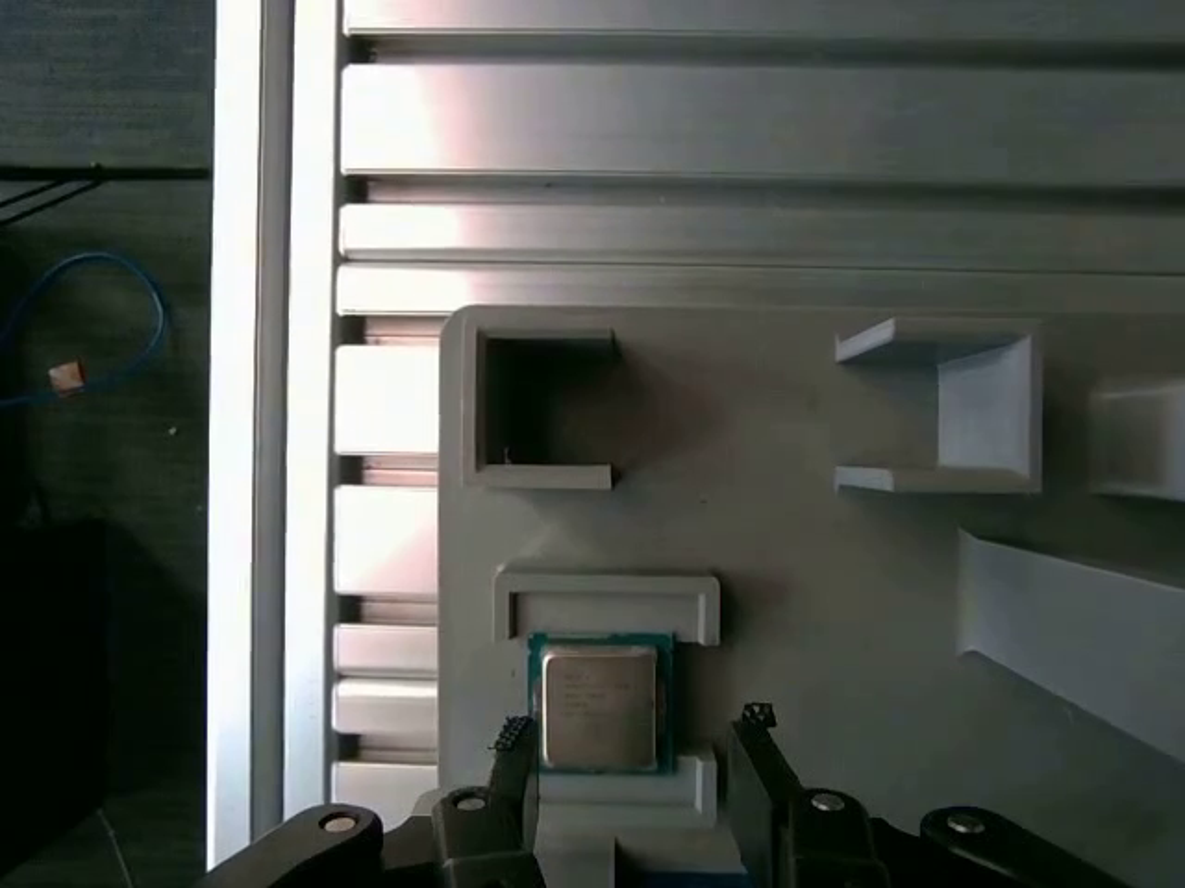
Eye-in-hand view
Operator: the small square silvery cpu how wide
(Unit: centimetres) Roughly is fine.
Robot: ~3 cm
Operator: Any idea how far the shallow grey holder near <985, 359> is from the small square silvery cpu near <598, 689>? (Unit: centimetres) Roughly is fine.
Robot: ~12 cm
